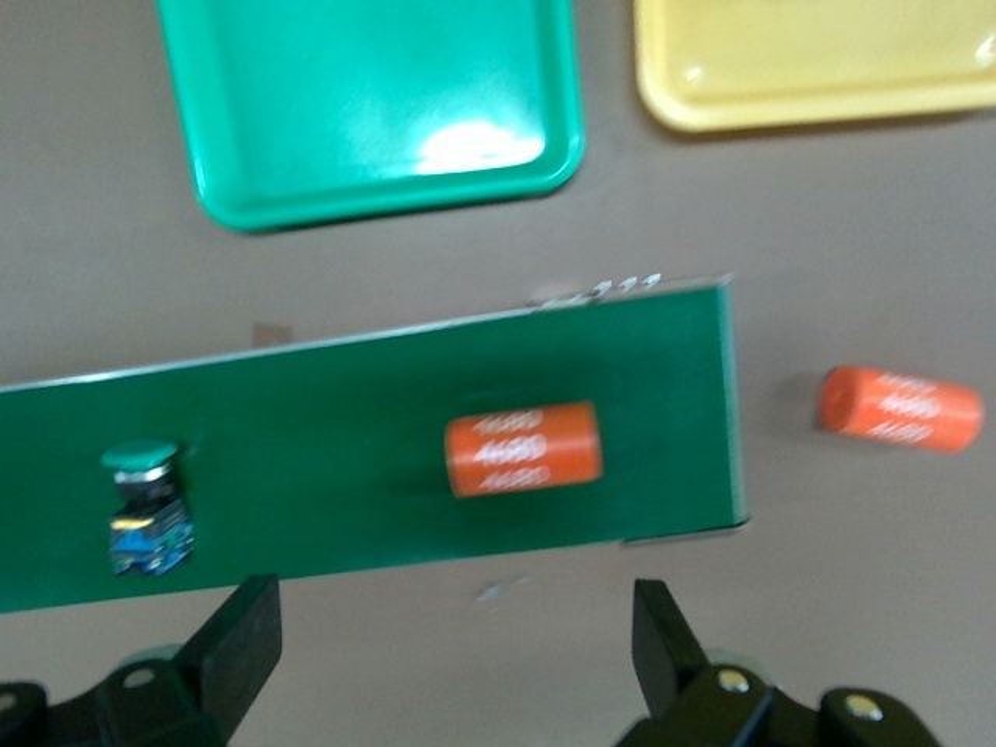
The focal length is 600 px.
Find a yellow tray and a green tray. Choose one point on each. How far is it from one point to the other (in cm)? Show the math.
Yellow tray: at (811, 63), depth ≈ 38.3 cm
Green tray: at (374, 109), depth ≈ 39.8 cm
Difference across the image ≈ 28.5 cm
Depth difference = 39.8 - 38.3 = 1.5 cm
Straight-line distance = √(difference across the image² + depth difference²) = √(28.5² + 1.5²) = 28.5 cm
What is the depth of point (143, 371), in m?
0.365
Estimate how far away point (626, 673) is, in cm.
47.6
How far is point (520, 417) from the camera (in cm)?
33.3
